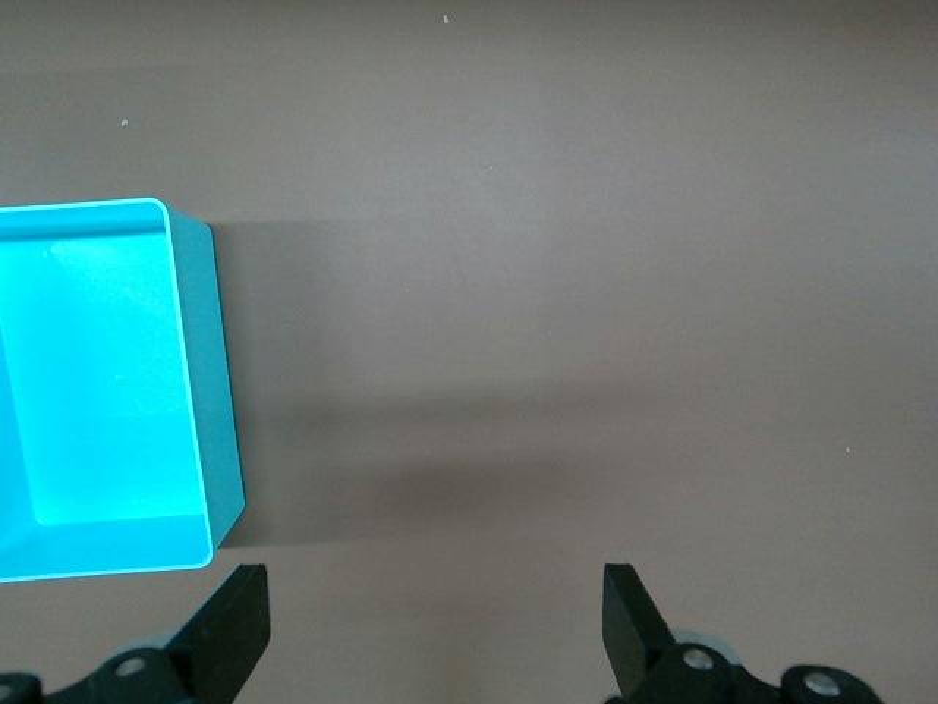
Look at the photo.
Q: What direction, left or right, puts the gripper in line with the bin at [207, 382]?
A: My answer: left.
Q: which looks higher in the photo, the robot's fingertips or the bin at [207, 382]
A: The bin at [207, 382] is higher in the photo.
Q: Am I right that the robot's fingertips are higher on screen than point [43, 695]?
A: Yes.
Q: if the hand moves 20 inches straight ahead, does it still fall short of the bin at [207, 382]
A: No
